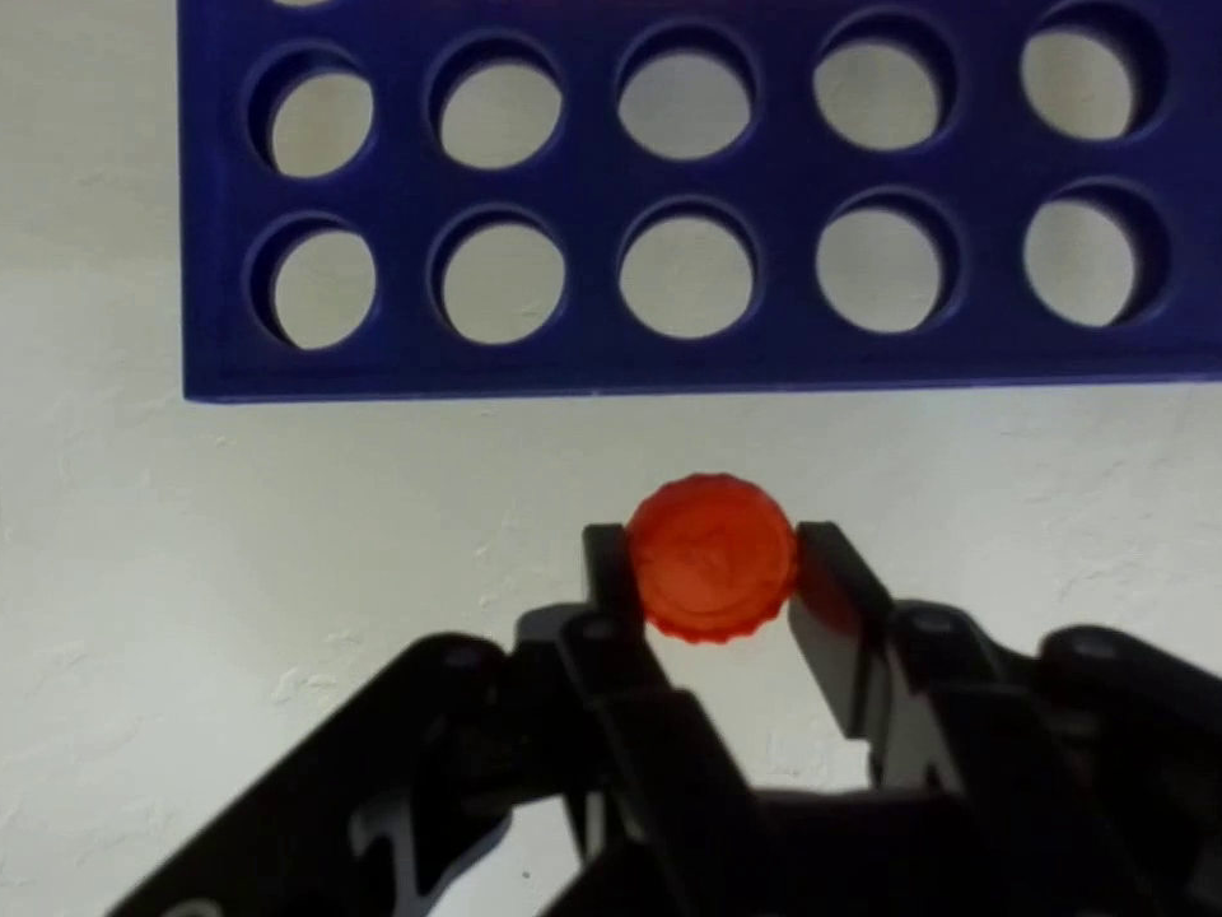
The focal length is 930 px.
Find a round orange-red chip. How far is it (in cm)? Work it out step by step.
Position in the image: (709, 530)
Edges: (695, 477), (733, 636)
Size in pixels = √((733 - 695)² + (636 - 477)²) = 163 px
Actual size ≈ 2.8 cm
Depth = focal length × actual size / size in pixels = 930 × 2.8 / 163 = 16.0 cm
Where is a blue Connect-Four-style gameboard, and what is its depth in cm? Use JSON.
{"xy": [1207, 154], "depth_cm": 15.9}
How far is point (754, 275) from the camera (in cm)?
17.2
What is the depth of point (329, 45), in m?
0.17
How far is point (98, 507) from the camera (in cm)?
31.0
